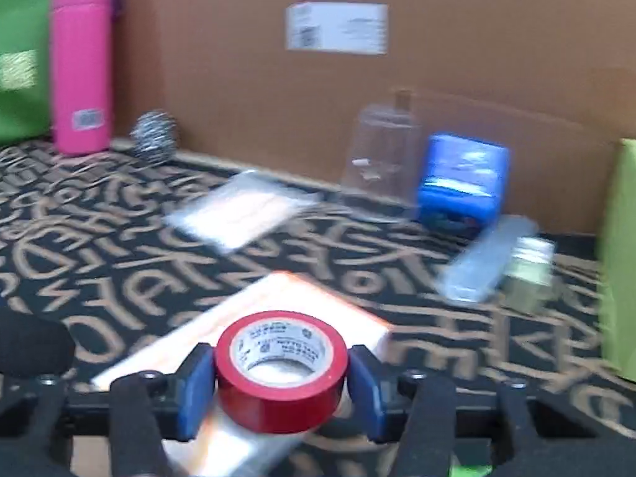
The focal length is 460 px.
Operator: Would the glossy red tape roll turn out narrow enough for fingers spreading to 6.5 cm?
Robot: yes
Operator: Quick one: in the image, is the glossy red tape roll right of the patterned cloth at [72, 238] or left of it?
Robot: right
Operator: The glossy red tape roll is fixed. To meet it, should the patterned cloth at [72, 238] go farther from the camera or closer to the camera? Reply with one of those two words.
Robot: closer
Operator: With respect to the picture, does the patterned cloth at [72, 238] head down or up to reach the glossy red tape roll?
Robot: down
